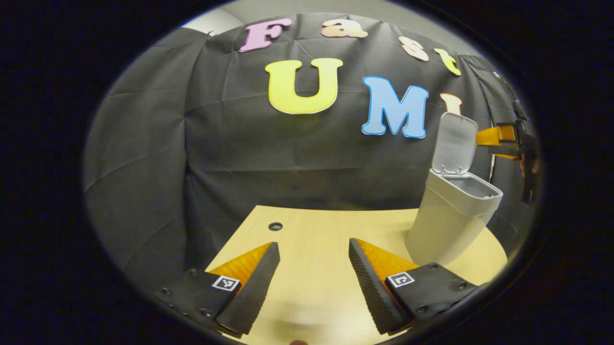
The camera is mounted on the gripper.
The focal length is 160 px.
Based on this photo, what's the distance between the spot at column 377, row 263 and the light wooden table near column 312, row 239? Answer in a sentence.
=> The direct distance between the spot at column 377, row 263 and the light wooden table near column 312, row 239 works out to 46.7 cm.
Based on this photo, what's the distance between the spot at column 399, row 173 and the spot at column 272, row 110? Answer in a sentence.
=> The direct distance between the spot at column 399, row 173 and the spot at column 272, row 110 works out to 71.3 cm.
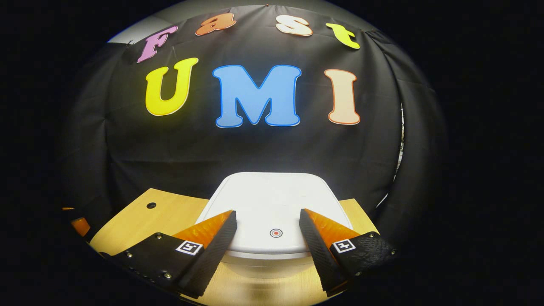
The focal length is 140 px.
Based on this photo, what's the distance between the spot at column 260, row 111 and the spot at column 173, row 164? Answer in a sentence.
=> The direct distance between the spot at column 260, row 111 and the spot at column 173, row 164 works out to 49.6 cm.
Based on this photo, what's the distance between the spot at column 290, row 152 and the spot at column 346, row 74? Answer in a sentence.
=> The direct distance between the spot at column 290, row 152 and the spot at column 346, row 74 works out to 50.4 cm.
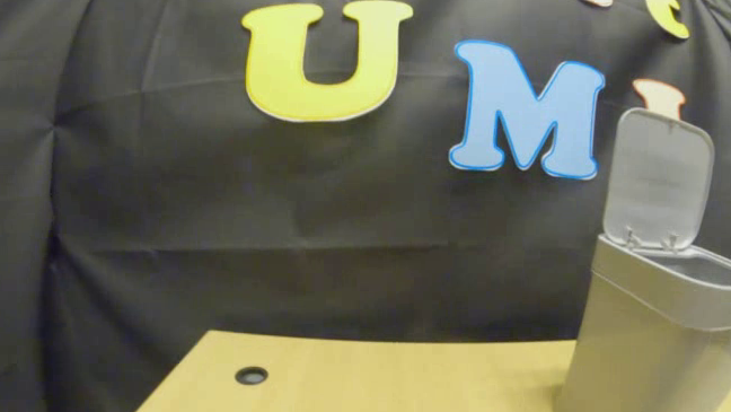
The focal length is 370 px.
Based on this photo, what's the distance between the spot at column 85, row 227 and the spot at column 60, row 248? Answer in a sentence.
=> The direct distance between the spot at column 85, row 227 and the spot at column 60, row 248 works out to 12.9 cm.
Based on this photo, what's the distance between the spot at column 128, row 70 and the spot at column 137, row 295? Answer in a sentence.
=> The direct distance between the spot at column 128, row 70 and the spot at column 137, row 295 works out to 64.2 cm.
